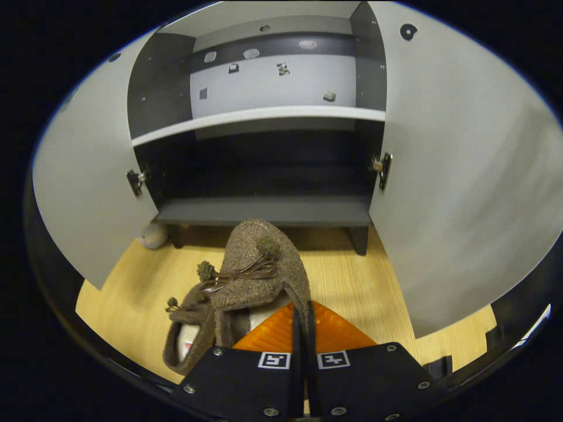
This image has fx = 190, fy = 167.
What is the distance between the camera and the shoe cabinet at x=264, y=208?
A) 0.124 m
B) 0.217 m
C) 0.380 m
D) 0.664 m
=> C) 0.380 m
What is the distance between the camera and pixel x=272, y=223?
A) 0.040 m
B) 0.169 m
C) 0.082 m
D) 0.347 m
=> D) 0.347 m
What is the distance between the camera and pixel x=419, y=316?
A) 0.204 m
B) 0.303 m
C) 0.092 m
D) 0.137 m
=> D) 0.137 m
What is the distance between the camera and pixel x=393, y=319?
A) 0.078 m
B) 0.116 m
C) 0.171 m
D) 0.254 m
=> D) 0.254 m
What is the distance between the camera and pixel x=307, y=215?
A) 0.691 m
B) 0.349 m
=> B) 0.349 m
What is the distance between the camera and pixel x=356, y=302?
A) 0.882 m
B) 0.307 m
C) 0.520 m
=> B) 0.307 m
